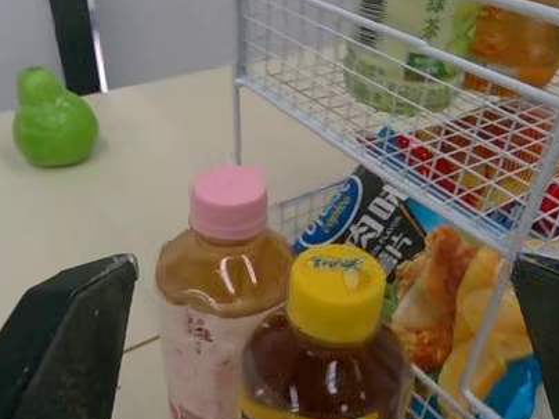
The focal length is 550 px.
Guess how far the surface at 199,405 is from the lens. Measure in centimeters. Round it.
24 centimeters, roughly.
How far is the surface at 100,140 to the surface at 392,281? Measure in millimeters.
approx 371 millimeters
